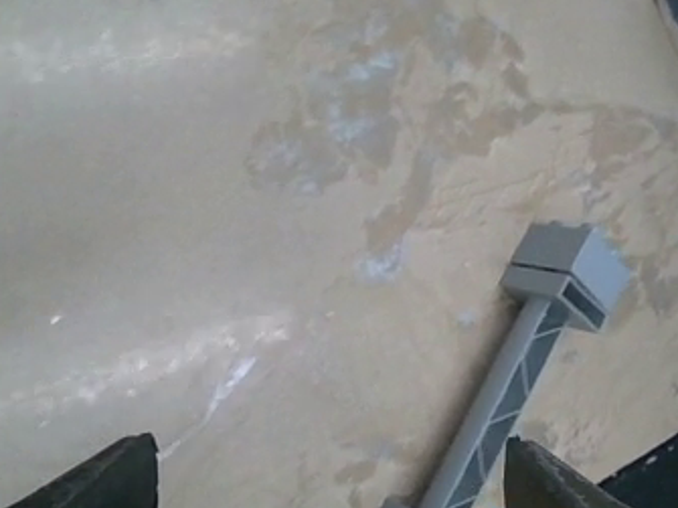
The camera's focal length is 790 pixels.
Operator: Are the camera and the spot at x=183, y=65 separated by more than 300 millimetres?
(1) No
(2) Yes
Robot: 1
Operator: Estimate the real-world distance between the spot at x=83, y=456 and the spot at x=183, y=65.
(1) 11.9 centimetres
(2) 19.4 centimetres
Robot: 1
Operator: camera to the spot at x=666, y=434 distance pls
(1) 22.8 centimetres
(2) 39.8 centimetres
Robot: 2
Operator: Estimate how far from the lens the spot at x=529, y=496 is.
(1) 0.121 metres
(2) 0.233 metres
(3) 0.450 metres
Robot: 1
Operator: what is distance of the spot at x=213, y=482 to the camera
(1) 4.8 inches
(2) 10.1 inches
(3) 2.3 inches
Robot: 2
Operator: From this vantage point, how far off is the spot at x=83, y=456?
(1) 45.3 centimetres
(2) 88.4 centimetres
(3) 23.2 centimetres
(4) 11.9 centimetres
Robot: 3
